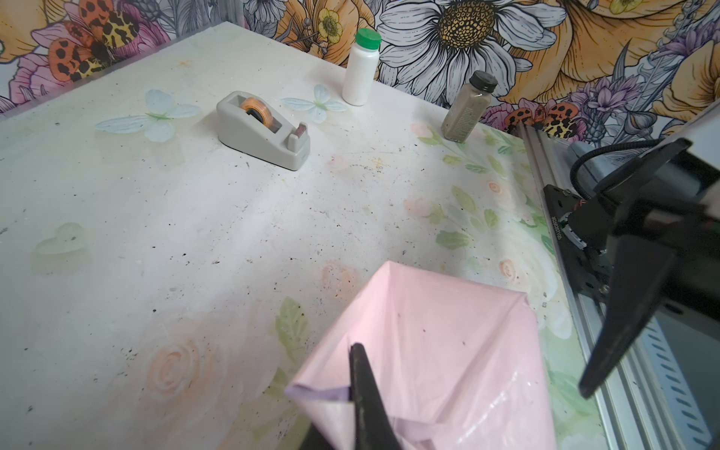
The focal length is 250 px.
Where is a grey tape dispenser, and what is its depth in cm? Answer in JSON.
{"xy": [261, 128], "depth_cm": 31.9}
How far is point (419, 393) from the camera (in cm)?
9.4
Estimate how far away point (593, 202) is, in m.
0.333
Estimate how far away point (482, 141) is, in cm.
50.7
